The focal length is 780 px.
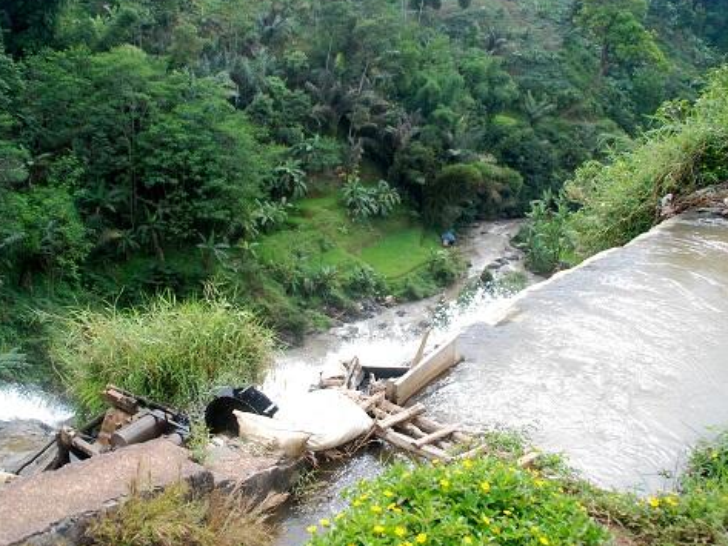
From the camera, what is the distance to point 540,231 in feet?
91.0

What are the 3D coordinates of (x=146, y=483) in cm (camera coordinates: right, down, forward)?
(-108, 105, 385)

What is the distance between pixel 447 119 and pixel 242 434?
28150mm

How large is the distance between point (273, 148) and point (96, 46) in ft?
21.9

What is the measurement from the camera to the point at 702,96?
10.6 meters

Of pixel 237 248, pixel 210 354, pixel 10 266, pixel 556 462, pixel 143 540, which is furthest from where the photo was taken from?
pixel 237 248

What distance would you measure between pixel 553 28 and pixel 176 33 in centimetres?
2390

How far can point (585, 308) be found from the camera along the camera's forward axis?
22.6 ft

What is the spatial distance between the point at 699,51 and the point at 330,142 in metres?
26.5

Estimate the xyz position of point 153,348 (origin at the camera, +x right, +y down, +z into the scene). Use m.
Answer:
(-1.46, 0.52, 5.33)

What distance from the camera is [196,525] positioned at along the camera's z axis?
3774 mm

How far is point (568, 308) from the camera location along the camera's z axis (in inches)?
271

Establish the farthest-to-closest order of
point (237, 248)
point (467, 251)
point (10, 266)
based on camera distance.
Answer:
point (467, 251), point (237, 248), point (10, 266)

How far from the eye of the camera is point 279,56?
31967 millimetres

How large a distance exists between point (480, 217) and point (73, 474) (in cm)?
3089

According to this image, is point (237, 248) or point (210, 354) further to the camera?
point (237, 248)

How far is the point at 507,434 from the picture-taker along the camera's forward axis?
482 cm

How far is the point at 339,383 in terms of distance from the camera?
578cm

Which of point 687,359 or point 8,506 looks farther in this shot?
point 687,359

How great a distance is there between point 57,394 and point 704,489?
1620cm

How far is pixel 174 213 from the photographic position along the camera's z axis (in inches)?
901

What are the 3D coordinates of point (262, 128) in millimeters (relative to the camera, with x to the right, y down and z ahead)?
(-3683, -5243, 27918)

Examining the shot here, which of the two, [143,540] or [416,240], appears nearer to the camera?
[143,540]
